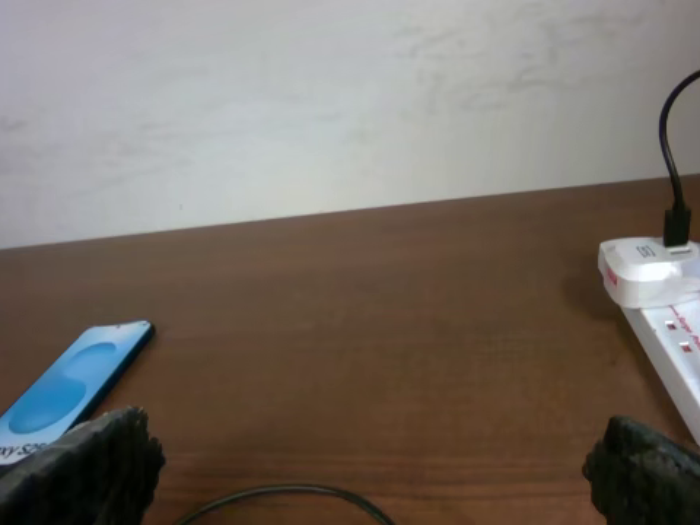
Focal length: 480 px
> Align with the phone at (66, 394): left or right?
Left.
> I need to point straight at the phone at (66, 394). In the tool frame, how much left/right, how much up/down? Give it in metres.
Left 0.252 m, down 0.183 m.
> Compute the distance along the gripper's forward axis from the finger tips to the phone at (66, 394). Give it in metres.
0.225 m.
